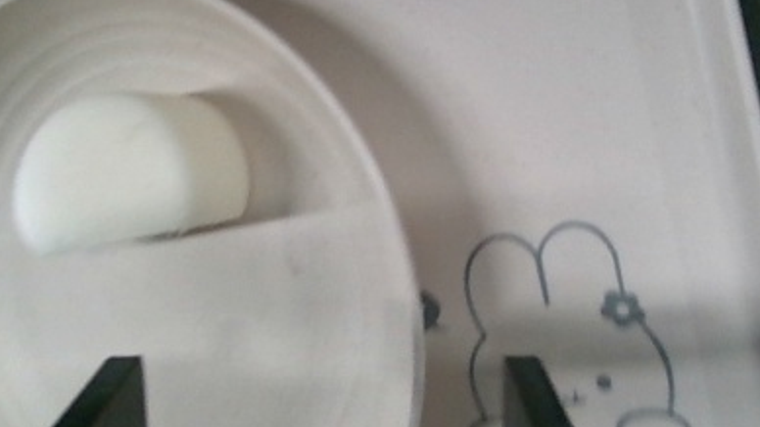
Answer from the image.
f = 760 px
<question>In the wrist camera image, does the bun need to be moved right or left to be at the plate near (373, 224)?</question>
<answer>right</answer>
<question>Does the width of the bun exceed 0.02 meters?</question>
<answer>yes</answer>
